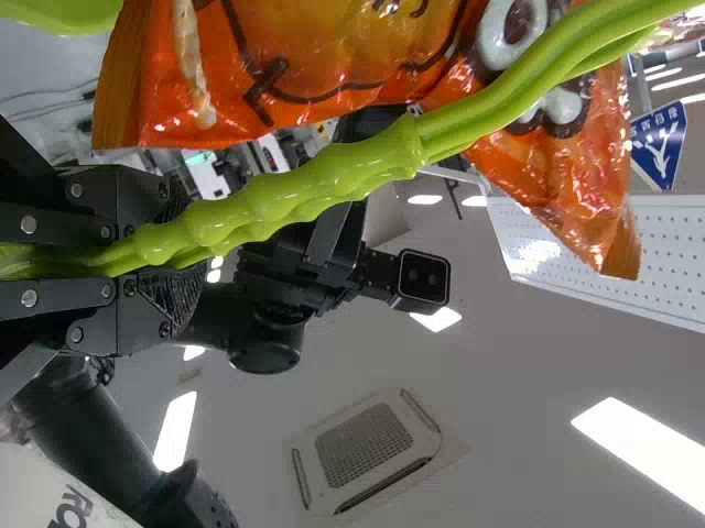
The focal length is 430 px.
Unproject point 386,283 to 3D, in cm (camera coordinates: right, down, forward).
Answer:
(2.7, 1.8, 33.9)

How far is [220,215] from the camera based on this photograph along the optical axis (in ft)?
0.433

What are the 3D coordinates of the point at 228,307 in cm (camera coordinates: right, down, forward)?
(-11.7, 4.5, 41.2)

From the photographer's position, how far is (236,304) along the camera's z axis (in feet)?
1.349

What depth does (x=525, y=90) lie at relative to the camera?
11.1 cm

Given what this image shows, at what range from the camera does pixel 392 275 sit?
1.122 feet

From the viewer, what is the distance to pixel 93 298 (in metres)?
0.137

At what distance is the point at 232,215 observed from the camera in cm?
13.1

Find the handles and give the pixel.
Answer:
(308, 199)

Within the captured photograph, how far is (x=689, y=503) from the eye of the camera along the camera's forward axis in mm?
1566

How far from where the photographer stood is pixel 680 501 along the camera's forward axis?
1591mm
